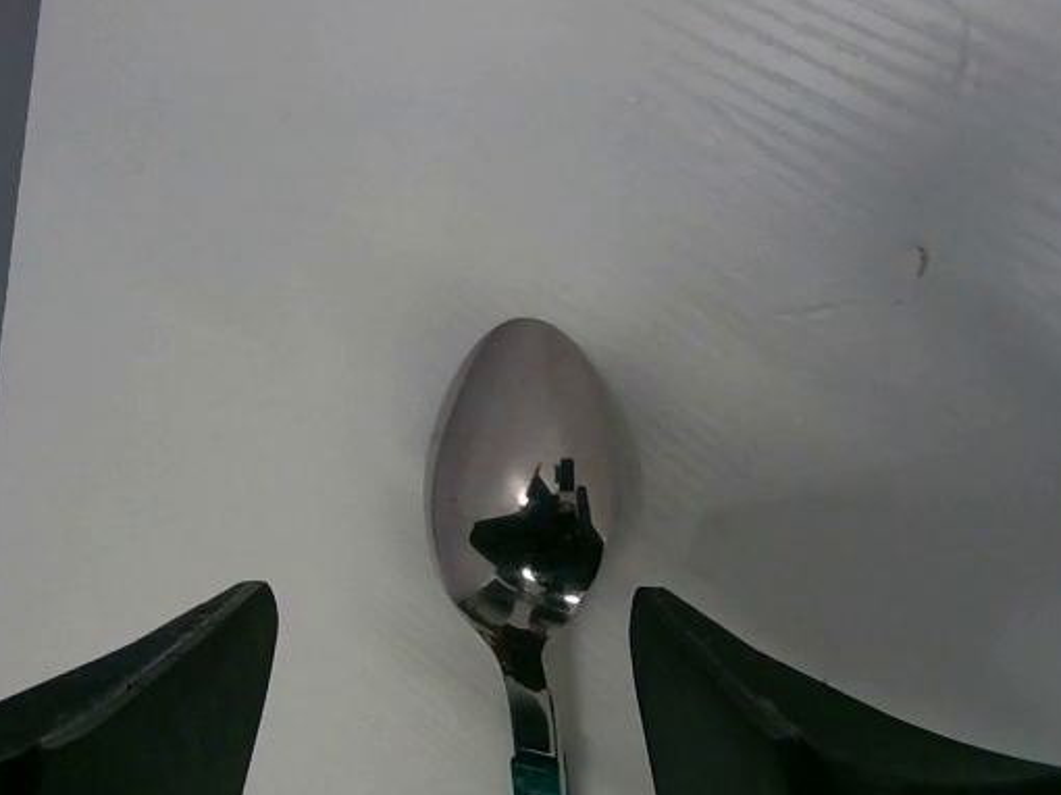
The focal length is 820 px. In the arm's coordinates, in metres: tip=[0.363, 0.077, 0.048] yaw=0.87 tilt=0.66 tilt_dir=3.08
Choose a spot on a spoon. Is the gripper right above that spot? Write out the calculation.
Spoon: at (529, 496)
Spot straight below the gripper: (483, 573)
Offset right in the picture ~ 0.008 m
Offset up in the picture ~ 0.016 m
Picture right, in the arm's axes = (cos(yaw), sin(yaw)) = (cos(0.87), sin(0.87)) = (0.645, 0.764)
Picture up, in the arm's axes = (-sin(yaw), cos(yaw)) = (-0.764, 0.645)
Move = offset right * picture right + offset up * picture up = 0.008 * (0.645, 0.764) + 0.016 * (-0.764, 0.645) = (-0.007, 0.016) m
Target = tip + move = (0.363, 0.077) + (-0.007, 0.016) = (0.356, 0.093) m
Distance to move = sqrt((-0.007)**2 + 0.016**2) = 0.017 m
Lined up (within 0.02 m)? 0.017 < 0.02, so yes
